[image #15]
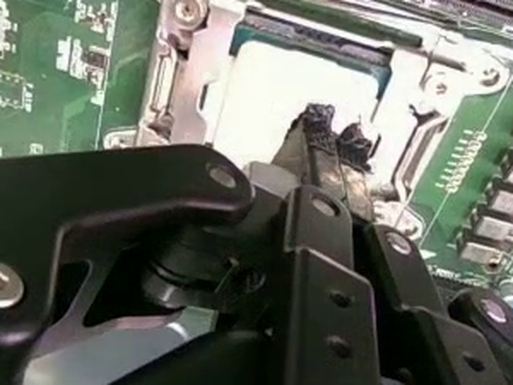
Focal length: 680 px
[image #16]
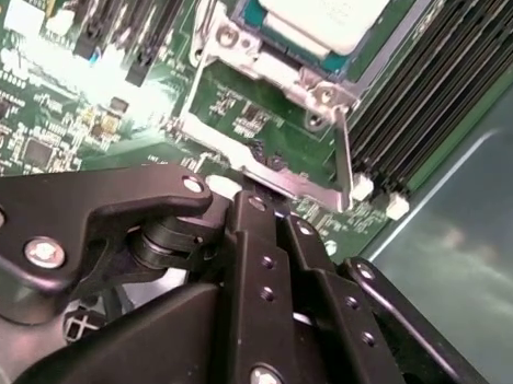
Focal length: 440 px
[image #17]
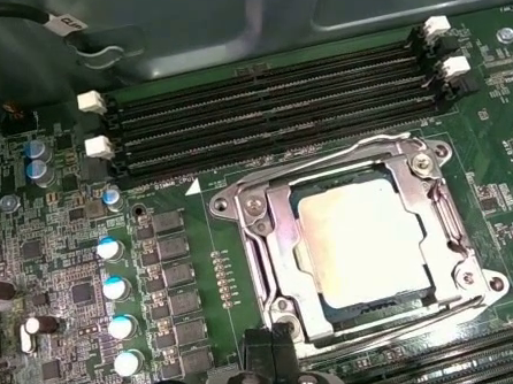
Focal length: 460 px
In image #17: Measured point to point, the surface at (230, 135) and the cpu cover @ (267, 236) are 4.5 cm apart.
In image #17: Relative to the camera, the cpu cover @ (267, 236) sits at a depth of 17.4 cm.
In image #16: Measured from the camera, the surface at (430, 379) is 9.8 cm away.
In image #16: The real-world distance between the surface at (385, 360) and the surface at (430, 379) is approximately 2.4 cm.
